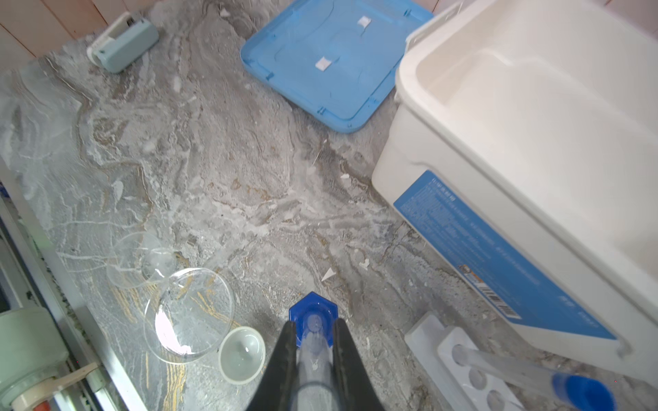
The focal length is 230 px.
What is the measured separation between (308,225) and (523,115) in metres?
0.316

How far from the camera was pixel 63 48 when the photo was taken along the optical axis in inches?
15.14

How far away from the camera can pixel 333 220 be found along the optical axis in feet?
1.020

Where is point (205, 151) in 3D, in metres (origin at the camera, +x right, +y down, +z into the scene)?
(-0.155, -0.067, 0.334)

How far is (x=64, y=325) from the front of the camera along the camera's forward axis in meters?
0.267

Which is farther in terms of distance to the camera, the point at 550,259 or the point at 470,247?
the point at 470,247

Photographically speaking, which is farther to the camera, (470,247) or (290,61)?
(290,61)

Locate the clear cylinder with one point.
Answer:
[313, 351]

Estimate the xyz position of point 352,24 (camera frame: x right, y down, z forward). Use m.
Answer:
(0.077, -0.317, 0.440)

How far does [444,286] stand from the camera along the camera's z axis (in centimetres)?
29.1

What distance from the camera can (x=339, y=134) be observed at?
36.0 centimetres

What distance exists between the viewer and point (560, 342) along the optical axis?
222 millimetres

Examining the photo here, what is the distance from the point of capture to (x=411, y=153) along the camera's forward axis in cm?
21.7

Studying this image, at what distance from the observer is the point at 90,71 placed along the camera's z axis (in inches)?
14.62

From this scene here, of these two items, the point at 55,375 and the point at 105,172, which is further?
the point at 105,172

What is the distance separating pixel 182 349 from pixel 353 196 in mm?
264

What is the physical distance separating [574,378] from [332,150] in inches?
11.73

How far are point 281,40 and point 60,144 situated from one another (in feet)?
1.213
